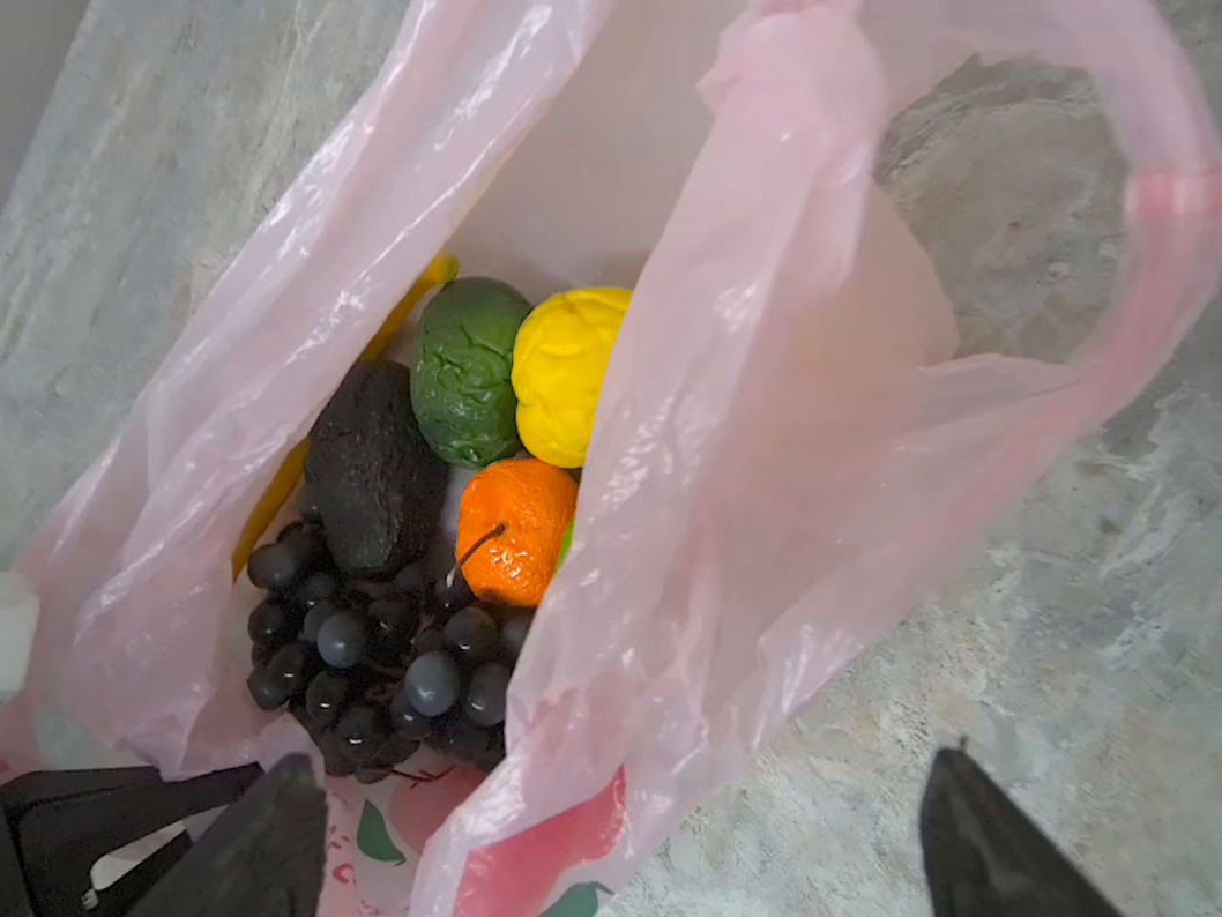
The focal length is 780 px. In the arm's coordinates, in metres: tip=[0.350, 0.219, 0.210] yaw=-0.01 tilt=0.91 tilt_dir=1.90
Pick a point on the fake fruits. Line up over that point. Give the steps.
Fake fruits: at (503, 446)
Spot straight below the gripper: (836, 717)
Gap right in the picture ≈ -0.113 m
Gap up in the picture ≈ 0.092 m
Picture right, in the arm's axes = (cos(yaw), sin(yaw)) = (cos(-0.01), sin(-0.01)) = (1.000, -0.010)
Picture up, in the arm's axes = (-sin(yaw), cos(yaw)) = (0.010, 1.000)
Move = gap right × picture right + gap up × picture up = -0.113 × (1.000, -0.010) + 0.092 × (0.010, 1.000) = (-0.112, 0.093) m
Target = tip + move = (0.350, 0.219) + (-0.112, 0.093) = (0.238, 0.312) m
Length of the move = √((-0.112)² + 0.093²) = 0.146 m
Lined up to begin with (within 0.02 m)? 0.146 ≥ 0.02, so no
